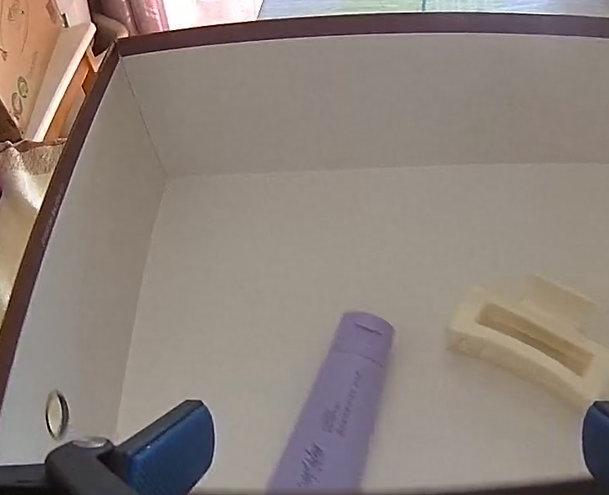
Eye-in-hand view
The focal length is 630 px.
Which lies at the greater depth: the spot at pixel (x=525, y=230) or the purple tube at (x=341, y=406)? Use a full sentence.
Comparing how far the spot at pixel (x=525, y=230) and the purple tube at (x=341, y=406) are from the camera, the farther is the spot at pixel (x=525, y=230).
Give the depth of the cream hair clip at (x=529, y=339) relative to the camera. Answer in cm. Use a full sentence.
The cream hair clip at (x=529, y=339) is at a depth of 29.8 centimeters.
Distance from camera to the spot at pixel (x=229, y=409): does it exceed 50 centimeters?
no
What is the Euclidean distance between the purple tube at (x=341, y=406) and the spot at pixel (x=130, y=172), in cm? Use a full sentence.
The spot at pixel (x=130, y=172) lies at a distance from the purple tube at (x=341, y=406) of about 18.1 centimeters.
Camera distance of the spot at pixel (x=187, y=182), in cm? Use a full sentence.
Looking through the camera, the spot at pixel (x=187, y=182) is about 41.5 centimeters away.
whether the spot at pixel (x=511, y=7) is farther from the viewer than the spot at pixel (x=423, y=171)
yes
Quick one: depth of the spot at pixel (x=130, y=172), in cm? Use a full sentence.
Relative to the camera, the spot at pixel (x=130, y=172) sits at a depth of 35.5 centimeters.
